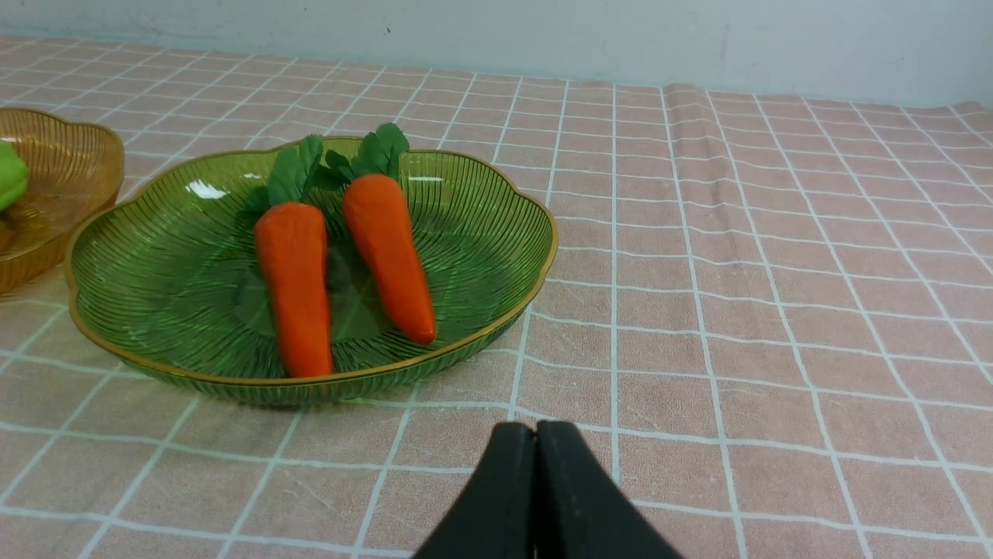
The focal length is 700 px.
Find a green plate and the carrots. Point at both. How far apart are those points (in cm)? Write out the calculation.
Green plate: at (154, 272), depth ≈ 39.1 cm
Carrots: at (295, 284), depth ≈ 35.9 cm
Difference across the image ≈ 8.7 cm
Depth difference = 39.1 − 35.9 = 3.2 cm
Straight-line distance = √(difference across the image² + depth difference²) = √(8.7² + 3.2²) = 9.3 cm
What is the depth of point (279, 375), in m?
0.343
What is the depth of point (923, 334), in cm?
40.1
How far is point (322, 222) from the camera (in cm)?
40.8
